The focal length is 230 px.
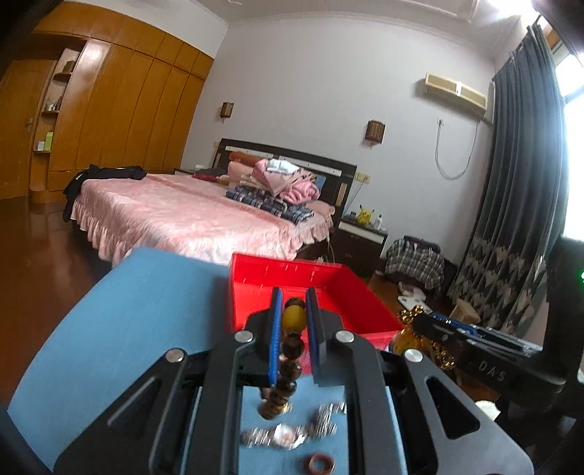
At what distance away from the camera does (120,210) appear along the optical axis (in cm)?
78.2

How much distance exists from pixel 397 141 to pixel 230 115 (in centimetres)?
233.8

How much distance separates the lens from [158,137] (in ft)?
8.964

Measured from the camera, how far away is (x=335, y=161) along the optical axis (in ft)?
7.932

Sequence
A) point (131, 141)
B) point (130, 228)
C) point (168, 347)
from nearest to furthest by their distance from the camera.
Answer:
point (168, 347), point (130, 228), point (131, 141)

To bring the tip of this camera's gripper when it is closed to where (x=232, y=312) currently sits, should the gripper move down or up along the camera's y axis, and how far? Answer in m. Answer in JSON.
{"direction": "down", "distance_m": 0.052}

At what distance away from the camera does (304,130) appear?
2.521m

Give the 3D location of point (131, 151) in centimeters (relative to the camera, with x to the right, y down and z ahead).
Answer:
(-229.8, -125.9, 238.4)

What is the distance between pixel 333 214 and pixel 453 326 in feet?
7.807

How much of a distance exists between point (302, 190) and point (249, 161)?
2.390 ft

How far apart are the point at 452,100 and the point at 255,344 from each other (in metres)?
2.947

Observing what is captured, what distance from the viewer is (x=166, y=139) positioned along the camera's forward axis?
2.875 meters

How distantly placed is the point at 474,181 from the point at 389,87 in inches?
57.78

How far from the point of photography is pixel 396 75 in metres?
1.956

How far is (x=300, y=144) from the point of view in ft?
8.437

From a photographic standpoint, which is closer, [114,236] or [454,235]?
[114,236]

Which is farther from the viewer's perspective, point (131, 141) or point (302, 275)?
point (131, 141)

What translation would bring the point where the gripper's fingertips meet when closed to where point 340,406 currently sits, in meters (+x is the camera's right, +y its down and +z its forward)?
(0.056, 0.163, 0.079)

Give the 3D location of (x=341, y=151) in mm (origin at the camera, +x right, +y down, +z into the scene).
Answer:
(545, -1022, 2405)

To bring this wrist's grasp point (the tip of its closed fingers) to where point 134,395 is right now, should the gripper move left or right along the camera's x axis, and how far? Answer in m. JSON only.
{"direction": "left", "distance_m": 0.045}

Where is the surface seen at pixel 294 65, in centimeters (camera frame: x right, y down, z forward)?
(1.4, -238.8, 239.0)

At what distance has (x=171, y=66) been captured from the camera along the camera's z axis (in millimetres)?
2231

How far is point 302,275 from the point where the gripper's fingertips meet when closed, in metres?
0.339

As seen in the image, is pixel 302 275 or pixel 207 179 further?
pixel 207 179

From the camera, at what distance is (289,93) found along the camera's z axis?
8.206ft

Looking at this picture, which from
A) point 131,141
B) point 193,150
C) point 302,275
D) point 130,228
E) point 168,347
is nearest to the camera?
point 168,347

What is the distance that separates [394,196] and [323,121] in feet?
3.968
